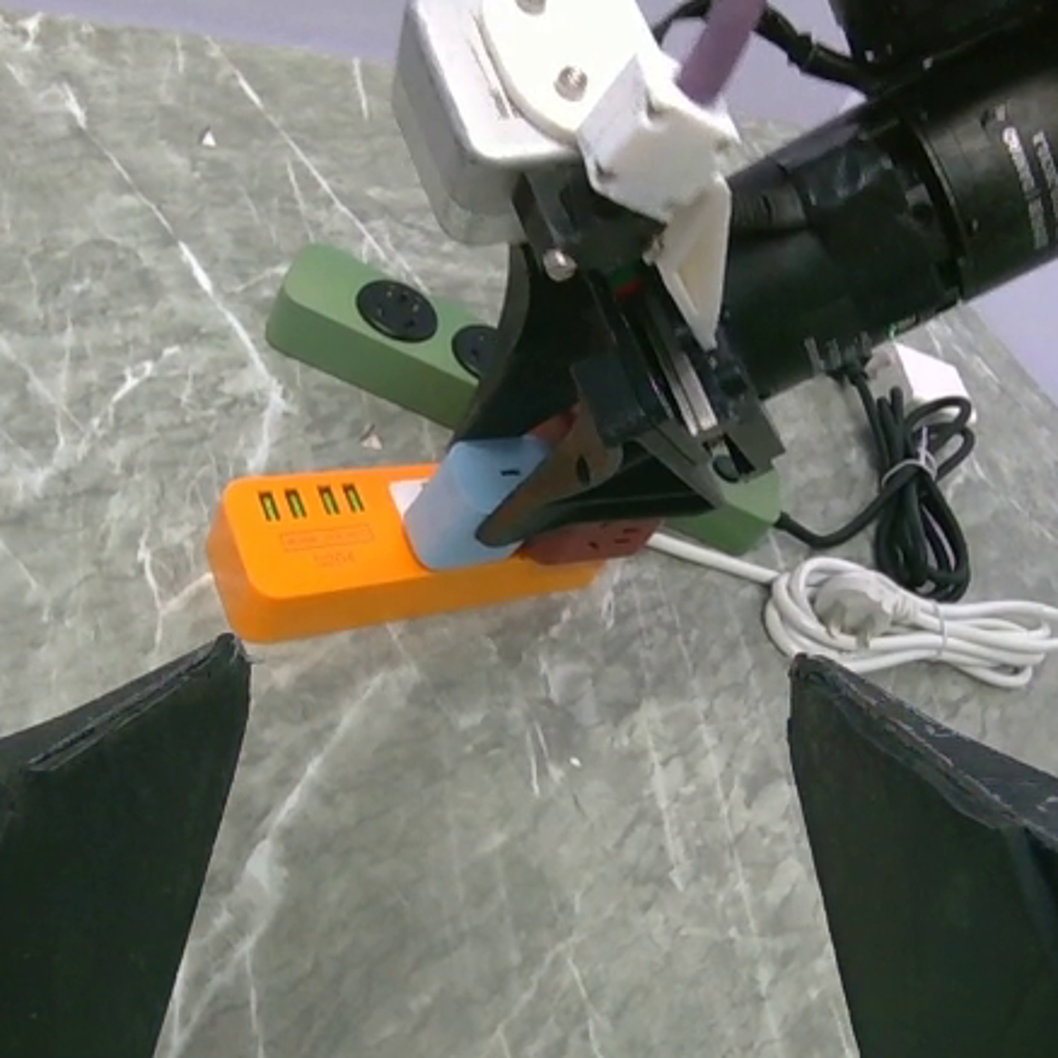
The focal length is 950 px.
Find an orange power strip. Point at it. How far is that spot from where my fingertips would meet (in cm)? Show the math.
Where the fingertips would meet: at (514, 671), depth ≈ 14.9 cm
Orange power strip: at (310, 554), depth ≈ 31.8 cm
Forward = object depth - fingertip depth = 31.8 - 14.9 = 16.9 cm
Right of the fingertips ≈ -7.5 cm
Down from the fingertips ≈ -1.9 cm
Total distance = √(forward² + right² + down²) = √(16.9² + (-7.5)² + (-1.9)²) = 18.6 cm
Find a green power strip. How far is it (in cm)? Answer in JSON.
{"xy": [407, 365], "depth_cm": 40.6}
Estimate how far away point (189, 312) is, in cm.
39.8
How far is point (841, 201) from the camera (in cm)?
21.7
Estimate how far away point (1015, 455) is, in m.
0.672
